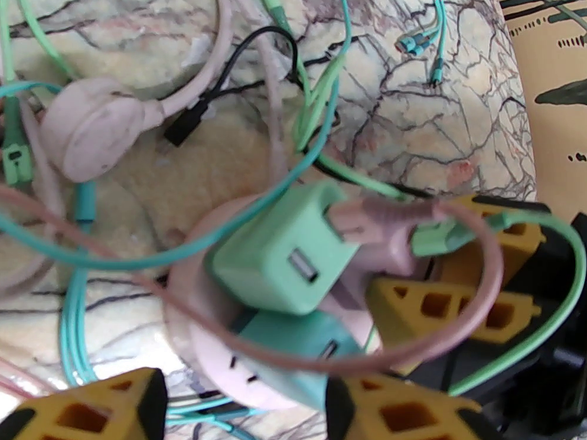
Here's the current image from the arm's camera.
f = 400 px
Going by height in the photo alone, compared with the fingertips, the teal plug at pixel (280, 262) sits higher.
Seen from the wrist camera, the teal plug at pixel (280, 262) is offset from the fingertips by 0.016 meters to the right.
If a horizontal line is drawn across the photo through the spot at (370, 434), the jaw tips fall above it.
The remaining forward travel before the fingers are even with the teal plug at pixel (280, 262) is 0.029 meters.
